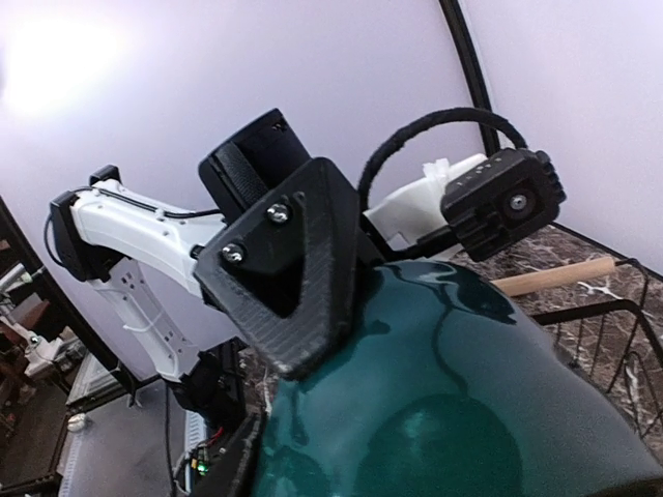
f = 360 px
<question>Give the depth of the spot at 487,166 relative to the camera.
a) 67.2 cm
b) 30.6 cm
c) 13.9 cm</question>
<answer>c)</answer>
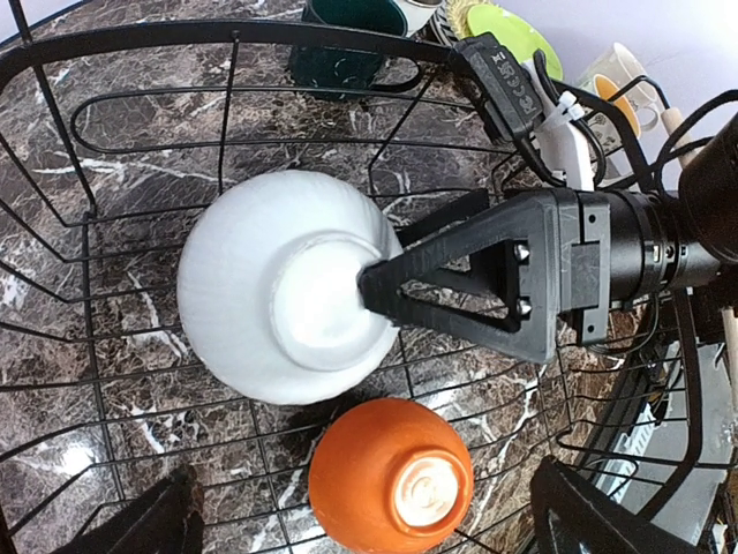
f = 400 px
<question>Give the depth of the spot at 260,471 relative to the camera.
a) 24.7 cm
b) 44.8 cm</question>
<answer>a)</answer>
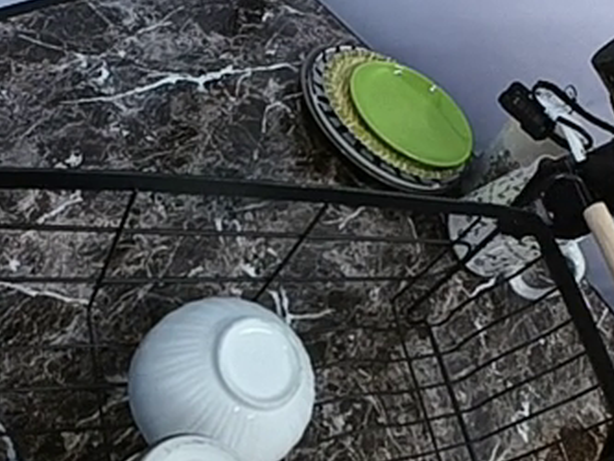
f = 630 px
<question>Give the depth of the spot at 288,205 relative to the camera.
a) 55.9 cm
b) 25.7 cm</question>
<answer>a)</answer>
